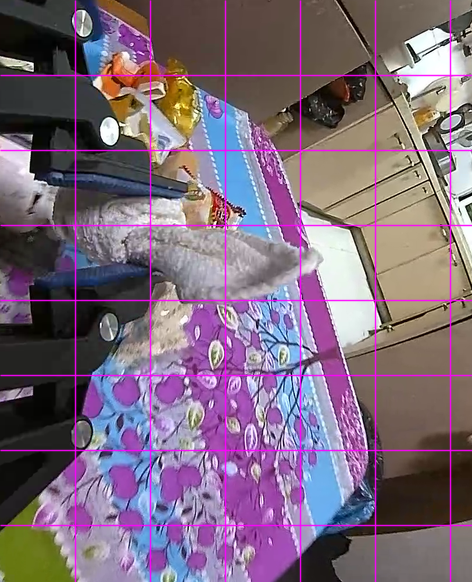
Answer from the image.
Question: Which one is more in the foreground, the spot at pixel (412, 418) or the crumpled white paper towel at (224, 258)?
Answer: crumpled white paper towel at (224, 258)

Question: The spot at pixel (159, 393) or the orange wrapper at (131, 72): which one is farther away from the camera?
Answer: orange wrapper at (131, 72)

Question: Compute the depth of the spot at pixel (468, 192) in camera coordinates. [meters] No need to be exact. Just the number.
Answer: 2.54

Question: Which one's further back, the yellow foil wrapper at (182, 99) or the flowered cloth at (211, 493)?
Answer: yellow foil wrapper

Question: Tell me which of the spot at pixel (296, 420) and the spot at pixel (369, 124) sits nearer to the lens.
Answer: spot at pixel (296, 420)

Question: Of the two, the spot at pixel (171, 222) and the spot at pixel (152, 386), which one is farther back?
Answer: spot at pixel (152, 386)

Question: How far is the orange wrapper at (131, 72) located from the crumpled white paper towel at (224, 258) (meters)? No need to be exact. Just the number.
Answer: 0.33

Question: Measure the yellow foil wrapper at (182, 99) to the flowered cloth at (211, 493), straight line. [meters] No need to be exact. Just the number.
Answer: 0.37

